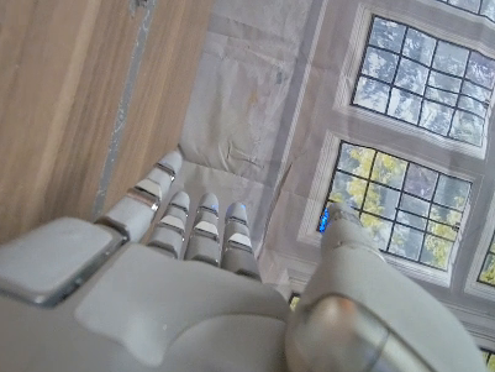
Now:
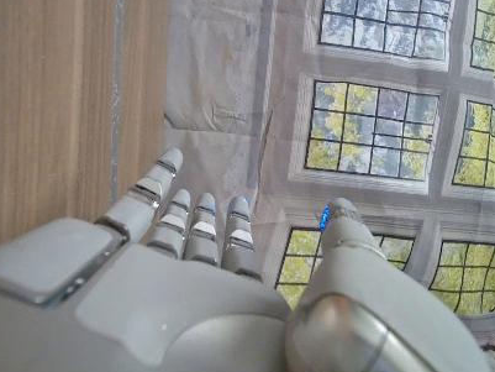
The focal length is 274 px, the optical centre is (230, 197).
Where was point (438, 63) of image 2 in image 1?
[475, 149]
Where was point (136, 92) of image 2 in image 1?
[148, 119]
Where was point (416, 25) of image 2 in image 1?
[455, 106]
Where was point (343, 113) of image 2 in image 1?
[367, 180]
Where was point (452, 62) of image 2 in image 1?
[489, 150]
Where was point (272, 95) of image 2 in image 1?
[293, 147]
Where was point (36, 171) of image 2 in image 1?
out of view
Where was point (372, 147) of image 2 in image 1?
[393, 223]
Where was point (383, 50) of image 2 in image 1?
[417, 124]
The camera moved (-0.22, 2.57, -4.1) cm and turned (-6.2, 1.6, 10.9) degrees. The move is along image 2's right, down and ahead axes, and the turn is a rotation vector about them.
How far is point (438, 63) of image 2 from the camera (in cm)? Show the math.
Same point in image 1: (475, 149)
Lens distortion: small, but non-square pixels can throw off triangulation
Depth ≈ 56.2 cm
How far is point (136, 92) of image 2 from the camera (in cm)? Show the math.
Same point in image 1: (148, 119)
Lens distortion: small, but non-square pixels can throw off triangulation
Depth ≈ 34.0 cm
